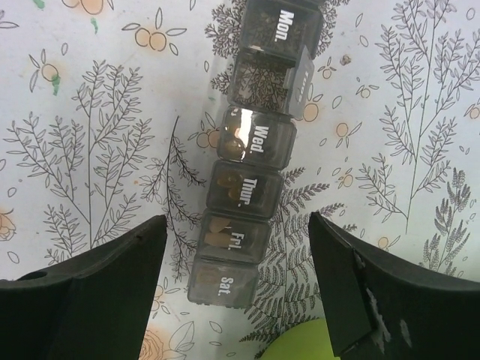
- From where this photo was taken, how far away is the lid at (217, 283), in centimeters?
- 16.9 cm
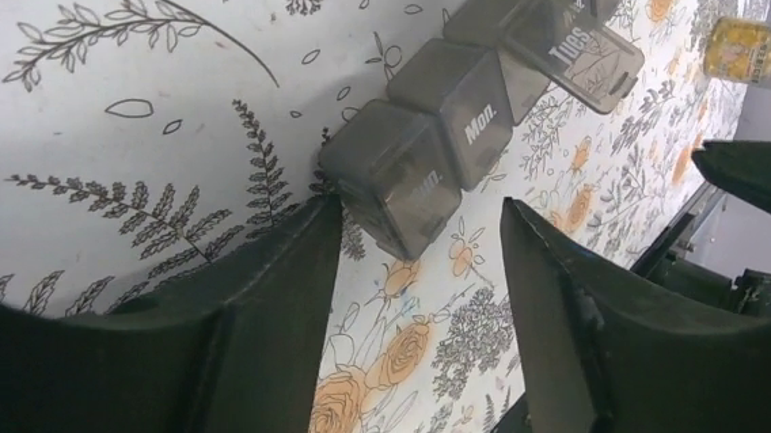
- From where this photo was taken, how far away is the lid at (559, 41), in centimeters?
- 16.4 cm
